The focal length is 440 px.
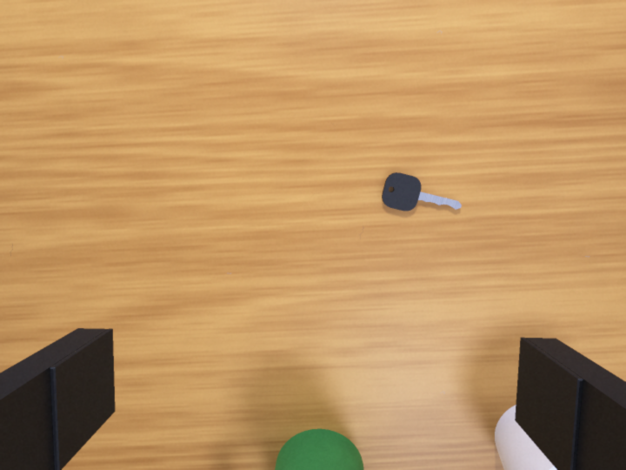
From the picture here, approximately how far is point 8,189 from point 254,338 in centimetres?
20.7

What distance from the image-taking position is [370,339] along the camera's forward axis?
33.0 centimetres

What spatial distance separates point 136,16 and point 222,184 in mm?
124

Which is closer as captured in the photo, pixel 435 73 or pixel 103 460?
pixel 435 73

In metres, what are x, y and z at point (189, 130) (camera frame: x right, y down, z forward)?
(-0.086, -0.073, 0.309)

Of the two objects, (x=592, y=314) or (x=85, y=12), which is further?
(x=592, y=314)

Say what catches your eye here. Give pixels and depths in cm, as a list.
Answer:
- key [409, 193]: 30.8 cm

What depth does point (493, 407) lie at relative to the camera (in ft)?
1.102

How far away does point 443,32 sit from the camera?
0.966ft

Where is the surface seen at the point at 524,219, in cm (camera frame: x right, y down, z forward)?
(14.9, -1.1, 31.3)

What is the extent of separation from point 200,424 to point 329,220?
18.8 cm

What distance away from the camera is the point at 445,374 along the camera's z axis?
0.333 m

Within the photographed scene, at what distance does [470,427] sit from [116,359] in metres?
0.275

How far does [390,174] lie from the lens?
1.011ft

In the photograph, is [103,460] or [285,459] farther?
[103,460]

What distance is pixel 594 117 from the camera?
30.0 cm

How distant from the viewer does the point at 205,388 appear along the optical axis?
1.115 feet

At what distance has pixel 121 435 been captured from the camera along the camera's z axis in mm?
348
